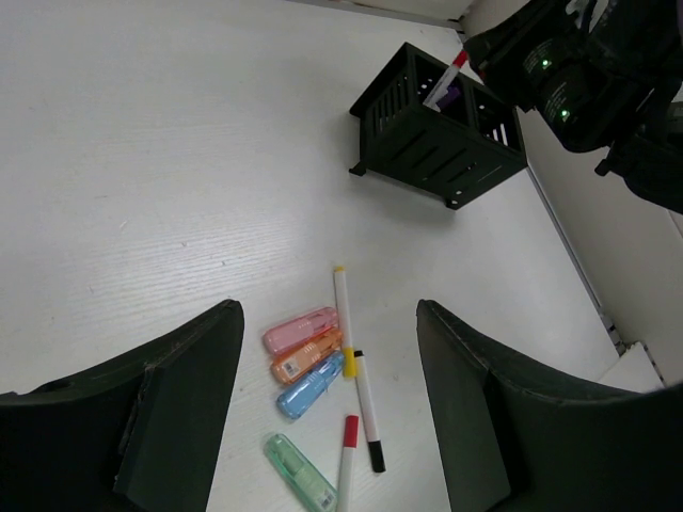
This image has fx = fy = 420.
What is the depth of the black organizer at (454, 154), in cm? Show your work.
Real size ≈ 21.8 cm
Edge pixels: (360, 96), (505, 179)
Size in pixels = √((505 − 360)² + (179 − 96)²) = 167 px
Depth = focal length × real size / size in pixels = 420 × 21.8 / 167 = 54.8 cm
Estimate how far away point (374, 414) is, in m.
0.436
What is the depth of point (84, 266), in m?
0.349
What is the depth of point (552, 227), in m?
0.754
